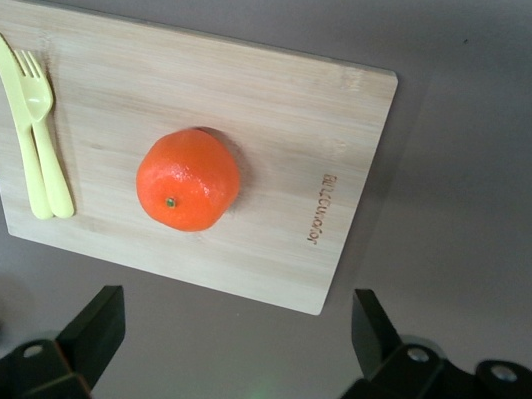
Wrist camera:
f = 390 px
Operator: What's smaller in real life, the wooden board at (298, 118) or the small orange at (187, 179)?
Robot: the small orange
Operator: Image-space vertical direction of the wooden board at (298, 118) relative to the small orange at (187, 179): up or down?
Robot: up
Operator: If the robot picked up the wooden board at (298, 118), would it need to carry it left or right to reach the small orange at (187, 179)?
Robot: left
